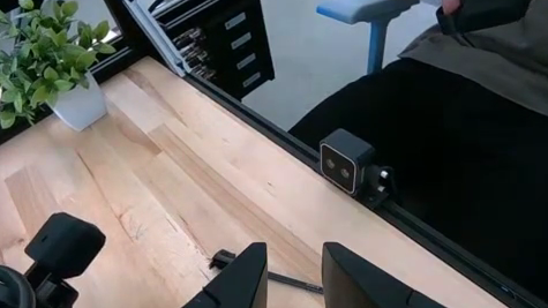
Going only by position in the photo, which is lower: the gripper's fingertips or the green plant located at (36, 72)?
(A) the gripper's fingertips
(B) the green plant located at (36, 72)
(A) the gripper's fingertips
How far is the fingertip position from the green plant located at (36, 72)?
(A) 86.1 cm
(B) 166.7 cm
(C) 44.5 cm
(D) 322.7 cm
(C) 44.5 cm
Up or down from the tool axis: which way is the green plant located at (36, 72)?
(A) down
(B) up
(B) up
